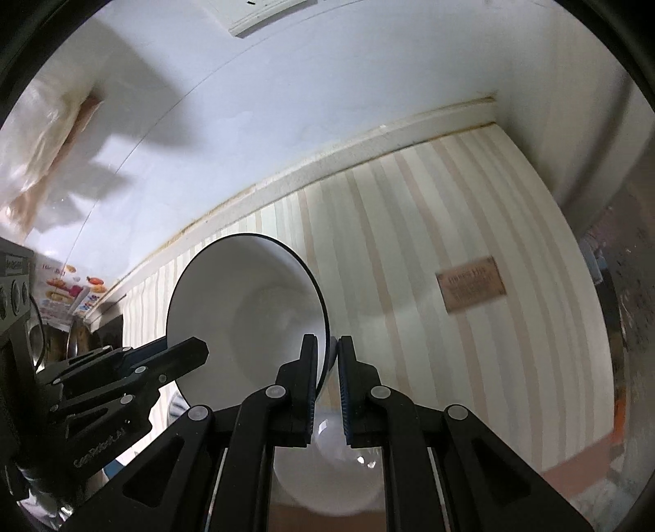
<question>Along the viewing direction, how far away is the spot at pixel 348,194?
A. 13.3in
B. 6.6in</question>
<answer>A</answer>
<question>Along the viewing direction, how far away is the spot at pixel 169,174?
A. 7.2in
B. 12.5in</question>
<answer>B</answer>
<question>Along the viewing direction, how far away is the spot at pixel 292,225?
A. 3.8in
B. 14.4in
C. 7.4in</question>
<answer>B</answer>
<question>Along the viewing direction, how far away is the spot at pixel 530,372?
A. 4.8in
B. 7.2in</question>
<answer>B</answer>
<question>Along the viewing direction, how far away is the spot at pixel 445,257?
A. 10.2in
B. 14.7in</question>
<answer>A</answer>
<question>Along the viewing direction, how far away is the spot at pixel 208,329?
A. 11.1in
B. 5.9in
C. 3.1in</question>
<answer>B</answer>
